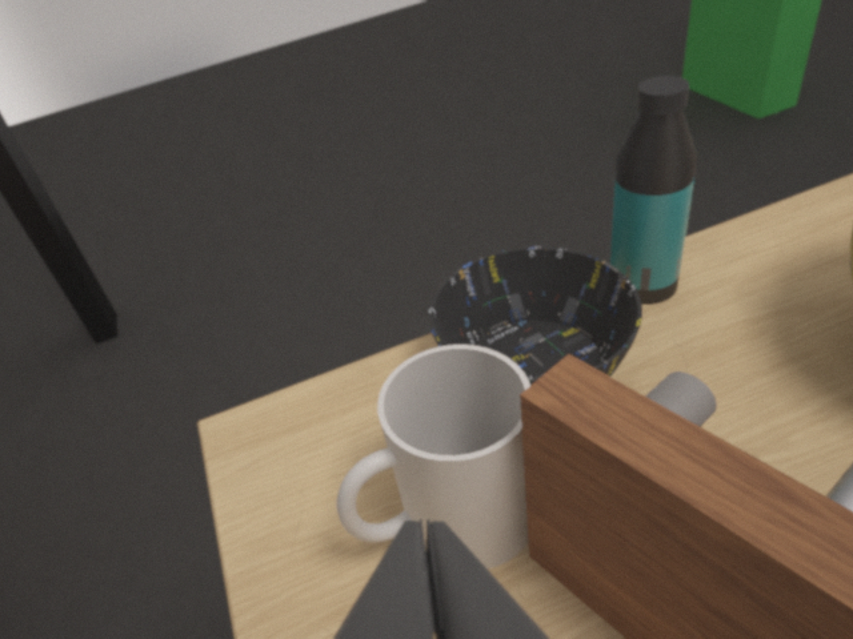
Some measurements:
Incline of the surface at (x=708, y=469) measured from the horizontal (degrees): 0
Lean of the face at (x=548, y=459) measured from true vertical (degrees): 0
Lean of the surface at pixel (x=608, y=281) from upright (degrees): 15
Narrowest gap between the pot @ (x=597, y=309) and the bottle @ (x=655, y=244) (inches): 1
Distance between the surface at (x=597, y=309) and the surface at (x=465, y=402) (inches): 6
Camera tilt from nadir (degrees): 49
